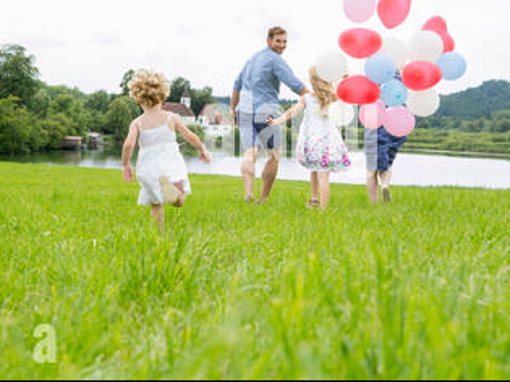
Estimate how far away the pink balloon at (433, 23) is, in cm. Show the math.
Edge pixels: (422, 27), (447, 27)
Actual size ≈ 30.8 cm
Size in the image = 447 - 422 = 25 px
Focal length ≈ 480 px
Depth = focal length × actual size / size in the image = 480 × 30.8 / 25 = 591.4 cm
